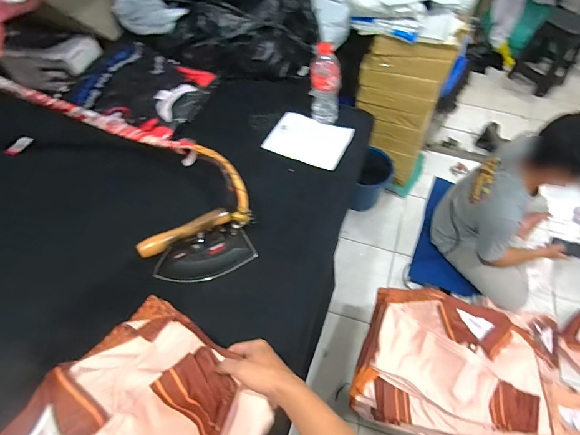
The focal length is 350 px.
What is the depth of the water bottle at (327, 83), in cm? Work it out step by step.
Endpoints: (324, 42), (324, 123)
Real size: about 21.5 cm
Size in pixels = 123 - 42 = 81 px
Distance from the camera = focal length * real size / size in pixels = 350 * 21.5 / 81 = 92.9 cm
